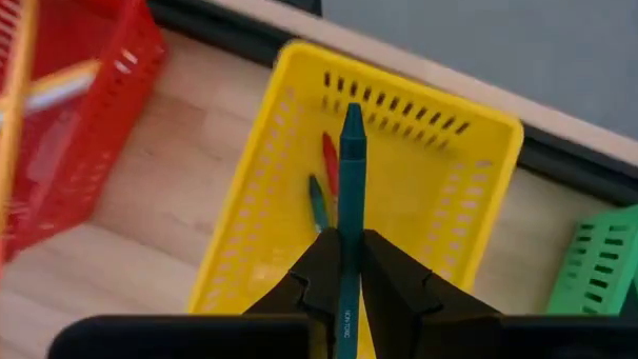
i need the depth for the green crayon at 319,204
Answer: Depth: 0.201 m.
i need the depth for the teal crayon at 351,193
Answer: Depth: 0.098 m.
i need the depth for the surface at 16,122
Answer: Depth: 0.175 m.
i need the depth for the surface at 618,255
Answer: Depth: 0.155 m.
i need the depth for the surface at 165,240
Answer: Depth: 0.212 m.
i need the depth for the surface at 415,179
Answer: Depth: 0.204 m.
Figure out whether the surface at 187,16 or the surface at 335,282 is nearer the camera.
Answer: The surface at 335,282, I think.
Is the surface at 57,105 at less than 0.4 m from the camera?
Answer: Yes
